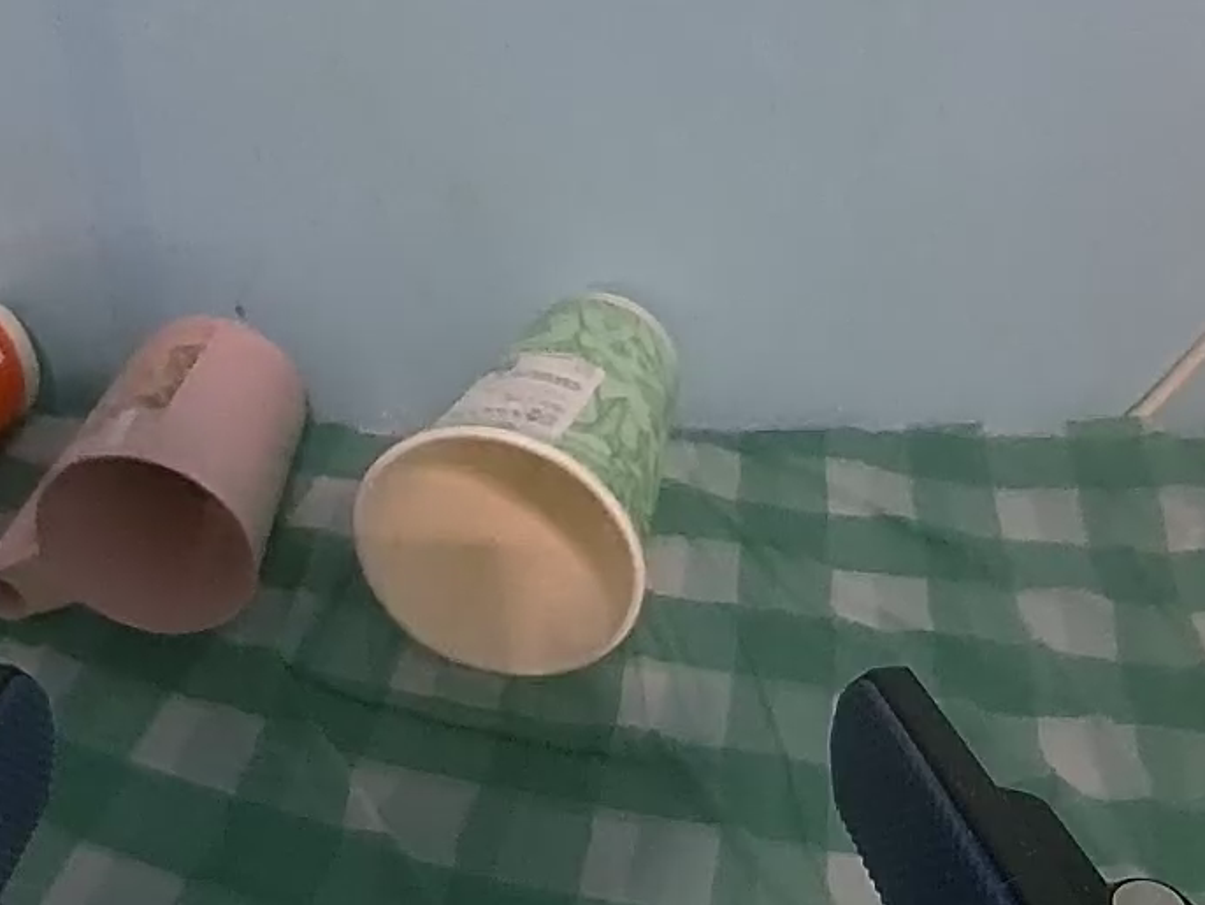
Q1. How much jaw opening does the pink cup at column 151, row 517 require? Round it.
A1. 3 inches

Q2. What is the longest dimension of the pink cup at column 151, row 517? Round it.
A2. 4 inches

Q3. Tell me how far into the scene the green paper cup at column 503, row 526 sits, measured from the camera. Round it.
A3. 15 inches

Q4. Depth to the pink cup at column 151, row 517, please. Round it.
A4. 14 inches

